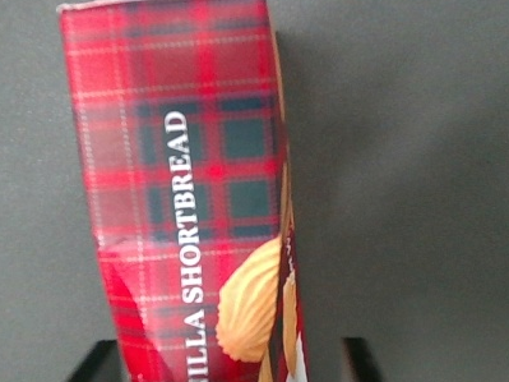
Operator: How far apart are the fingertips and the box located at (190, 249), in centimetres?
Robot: ~7.7 centimetres
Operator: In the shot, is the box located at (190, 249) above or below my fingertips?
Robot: above
